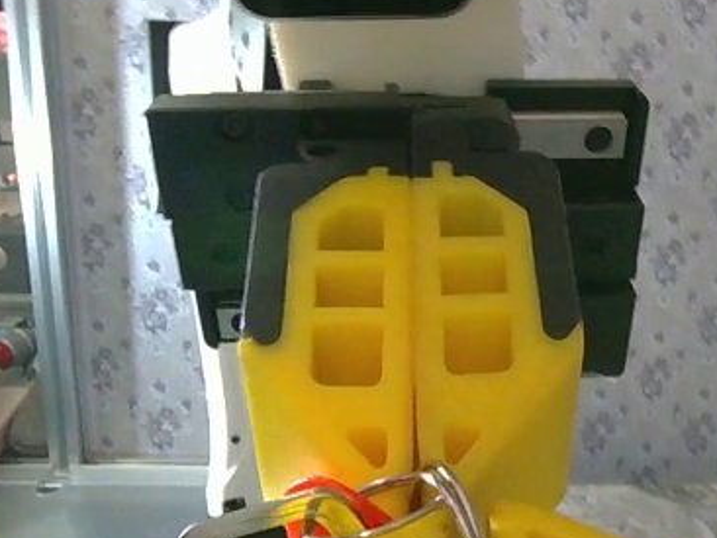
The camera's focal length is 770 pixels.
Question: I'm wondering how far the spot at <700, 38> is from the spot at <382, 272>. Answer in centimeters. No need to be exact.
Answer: Estimated: 70 centimeters.

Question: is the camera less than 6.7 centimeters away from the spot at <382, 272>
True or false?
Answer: False

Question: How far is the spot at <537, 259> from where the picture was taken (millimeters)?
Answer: Its depth is about 120 millimeters.

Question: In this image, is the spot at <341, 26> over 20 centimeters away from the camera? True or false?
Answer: False

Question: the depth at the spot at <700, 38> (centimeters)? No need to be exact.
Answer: The depth is 70 centimeters.

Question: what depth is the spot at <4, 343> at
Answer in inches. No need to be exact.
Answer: 41 inches.

